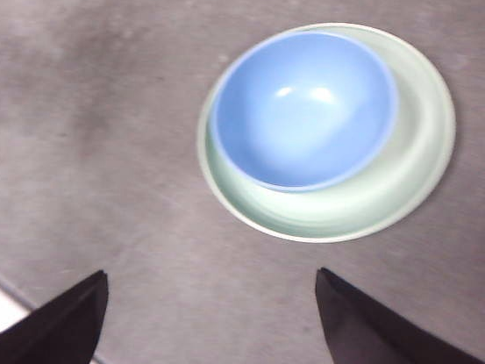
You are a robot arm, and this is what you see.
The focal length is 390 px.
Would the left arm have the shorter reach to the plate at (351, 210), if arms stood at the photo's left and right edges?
no
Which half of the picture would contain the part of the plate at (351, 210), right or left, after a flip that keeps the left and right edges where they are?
right
